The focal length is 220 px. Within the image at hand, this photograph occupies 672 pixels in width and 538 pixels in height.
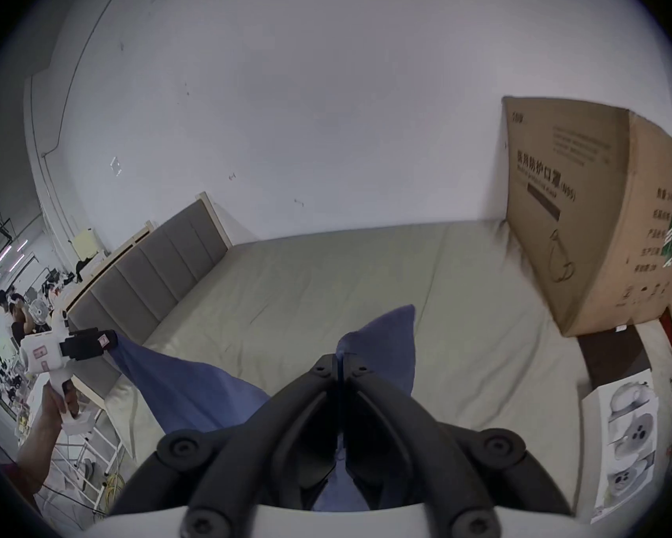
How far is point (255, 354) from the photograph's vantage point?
22.52 inches

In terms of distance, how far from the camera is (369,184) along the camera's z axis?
0.881 m

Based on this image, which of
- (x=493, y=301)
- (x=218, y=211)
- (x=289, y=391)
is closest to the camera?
(x=289, y=391)

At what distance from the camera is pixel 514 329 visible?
404mm

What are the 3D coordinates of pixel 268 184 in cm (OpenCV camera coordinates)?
(-32.5, -40.8, 100.3)

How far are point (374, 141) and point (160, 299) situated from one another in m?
1.184

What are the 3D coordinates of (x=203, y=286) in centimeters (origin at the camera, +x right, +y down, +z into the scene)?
(-65.9, 9.0, 99.4)

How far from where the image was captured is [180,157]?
101.9cm

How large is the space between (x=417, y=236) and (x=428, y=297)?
13.00 inches

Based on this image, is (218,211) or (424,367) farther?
(218,211)

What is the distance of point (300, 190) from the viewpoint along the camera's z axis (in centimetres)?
98.3

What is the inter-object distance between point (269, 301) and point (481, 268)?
2.299 ft

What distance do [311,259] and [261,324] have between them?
0.336m

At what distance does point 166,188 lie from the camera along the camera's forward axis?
47.32 inches

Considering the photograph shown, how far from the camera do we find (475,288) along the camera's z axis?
1.775ft

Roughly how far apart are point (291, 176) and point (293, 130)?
0.215 metres

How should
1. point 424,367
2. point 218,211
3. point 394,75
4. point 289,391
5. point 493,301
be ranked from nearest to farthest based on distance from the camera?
point 289,391 < point 424,367 < point 493,301 < point 394,75 < point 218,211

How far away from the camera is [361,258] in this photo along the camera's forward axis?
0.803m

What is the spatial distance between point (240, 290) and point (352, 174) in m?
0.666

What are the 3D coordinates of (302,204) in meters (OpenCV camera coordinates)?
(-0.162, -0.304, 1.029)

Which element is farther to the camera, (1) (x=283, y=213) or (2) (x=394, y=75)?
(1) (x=283, y=213)

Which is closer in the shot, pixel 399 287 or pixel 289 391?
pixel 289 391

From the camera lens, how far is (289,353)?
1.801ft
